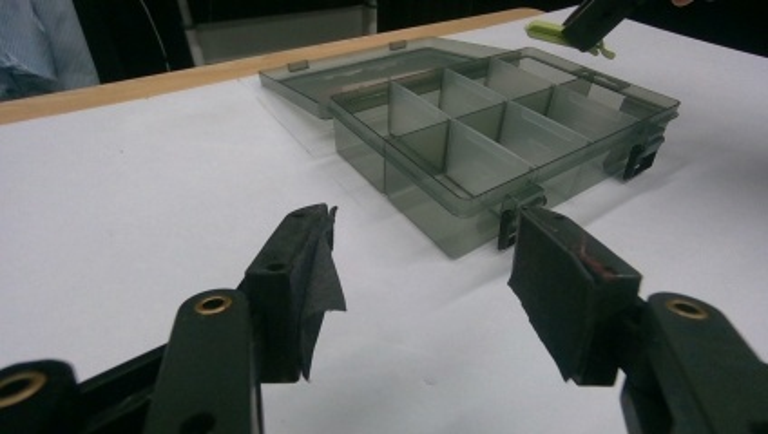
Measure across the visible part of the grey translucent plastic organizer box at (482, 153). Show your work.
True size ≈ 20.3 cm
Edge pixels: (368, 180), (677, 109)
Size in pixels = √((677 - 368)² + (180 - 109)²) = 317 px
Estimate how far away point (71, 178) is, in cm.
25.3
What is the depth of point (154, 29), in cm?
138.7
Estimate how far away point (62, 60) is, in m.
0.836
